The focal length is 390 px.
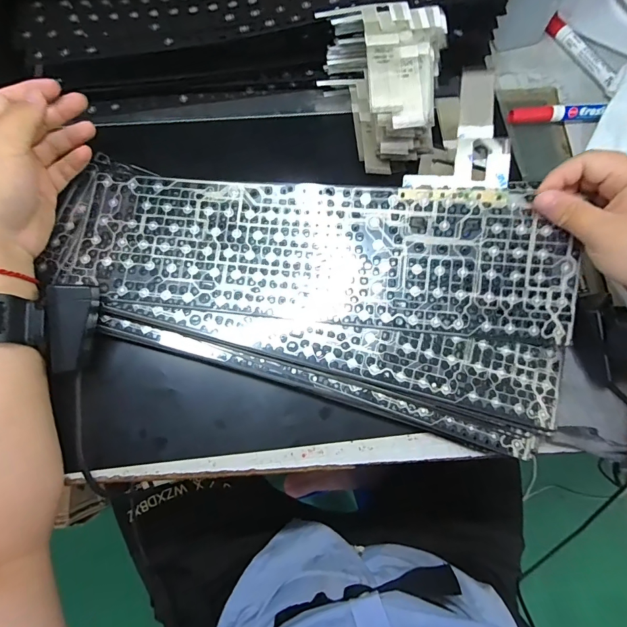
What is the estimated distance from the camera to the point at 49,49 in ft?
1.201

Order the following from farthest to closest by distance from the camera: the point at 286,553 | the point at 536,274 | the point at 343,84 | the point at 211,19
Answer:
1. the point at 286,553
2. the point at 343,84
3. the point at 211,19
4. the point at 536,274

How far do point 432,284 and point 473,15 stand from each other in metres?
0.264

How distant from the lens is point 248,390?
331 millimetres

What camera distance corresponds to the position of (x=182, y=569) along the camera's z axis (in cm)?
48.3

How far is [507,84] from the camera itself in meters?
0.449

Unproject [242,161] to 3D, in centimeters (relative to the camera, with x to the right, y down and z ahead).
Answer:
(-7.3, -15.6, 39.6)

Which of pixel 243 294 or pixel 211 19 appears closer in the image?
pixel 243 294

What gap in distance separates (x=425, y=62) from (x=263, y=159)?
0.560 feet

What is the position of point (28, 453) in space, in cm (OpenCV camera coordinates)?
(-21.6, 10.6, 28.8)

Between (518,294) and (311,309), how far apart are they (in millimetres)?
175

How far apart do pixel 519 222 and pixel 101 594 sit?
2.290ft

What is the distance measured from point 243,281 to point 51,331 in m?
0.156

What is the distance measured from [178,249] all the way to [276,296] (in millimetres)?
99

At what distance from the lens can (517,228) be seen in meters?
0.322

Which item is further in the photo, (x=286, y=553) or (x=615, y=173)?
(x=286, y=553)

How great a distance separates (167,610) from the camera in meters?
0.482

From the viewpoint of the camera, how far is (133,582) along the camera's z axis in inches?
22.72

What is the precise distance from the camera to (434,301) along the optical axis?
33.3 cm

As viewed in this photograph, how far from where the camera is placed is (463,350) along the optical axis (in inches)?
12.91

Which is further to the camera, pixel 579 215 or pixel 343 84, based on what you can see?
pixel 343 84

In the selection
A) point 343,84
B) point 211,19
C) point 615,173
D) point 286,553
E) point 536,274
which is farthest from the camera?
point 286,553

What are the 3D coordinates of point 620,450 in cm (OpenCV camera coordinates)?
(26.6, 11.9, 33.5)
